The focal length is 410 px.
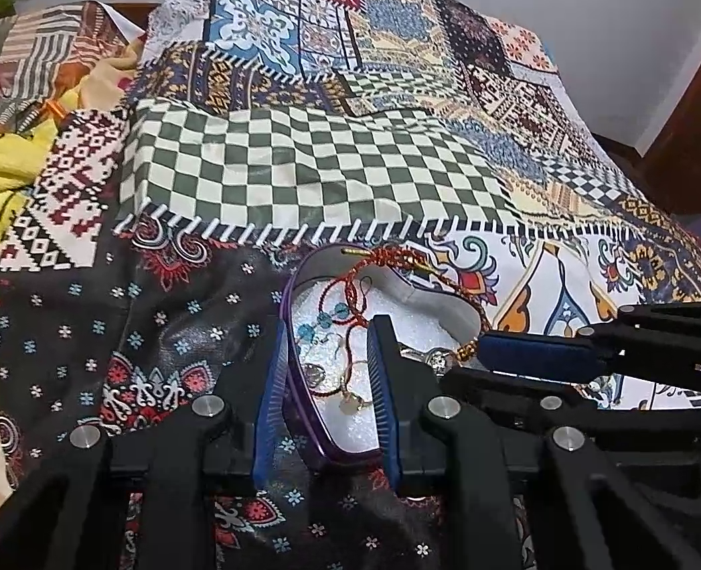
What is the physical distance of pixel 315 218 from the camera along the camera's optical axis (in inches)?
9.04

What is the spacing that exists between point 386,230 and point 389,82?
0.30 meters

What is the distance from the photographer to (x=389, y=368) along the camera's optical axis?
0.10m

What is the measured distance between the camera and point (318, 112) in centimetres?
29.1

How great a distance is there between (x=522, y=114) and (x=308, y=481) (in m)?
0.62

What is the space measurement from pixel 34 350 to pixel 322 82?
41.2 centimetres

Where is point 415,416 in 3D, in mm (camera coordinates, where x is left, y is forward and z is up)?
(-14, 83, -28)

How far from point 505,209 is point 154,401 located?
0.24 meters

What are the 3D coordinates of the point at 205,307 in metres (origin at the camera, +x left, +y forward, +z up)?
(0.067, 0.184, -0.012)

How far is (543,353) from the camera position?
15.1cm

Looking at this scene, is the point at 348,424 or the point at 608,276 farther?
the point at 608,276

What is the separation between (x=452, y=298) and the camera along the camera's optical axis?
0.20 meters

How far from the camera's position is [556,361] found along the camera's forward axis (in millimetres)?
148

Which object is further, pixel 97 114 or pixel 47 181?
pixel 97 114

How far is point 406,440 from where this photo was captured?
0.08 metres

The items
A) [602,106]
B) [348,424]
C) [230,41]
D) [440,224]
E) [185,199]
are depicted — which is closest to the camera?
[348,424]

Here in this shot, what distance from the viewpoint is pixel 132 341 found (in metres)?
0.16

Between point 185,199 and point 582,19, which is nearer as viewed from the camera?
point 185,199

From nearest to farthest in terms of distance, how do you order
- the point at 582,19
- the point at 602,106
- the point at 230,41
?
the point at 230,41, the point at 582,19, the point at 602,106

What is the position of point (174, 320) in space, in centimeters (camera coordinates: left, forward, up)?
(7.8, 17.3, -1.8)

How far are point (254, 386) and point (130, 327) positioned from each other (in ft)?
0.32

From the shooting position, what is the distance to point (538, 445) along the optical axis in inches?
2.86

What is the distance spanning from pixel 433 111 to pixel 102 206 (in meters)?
0.32
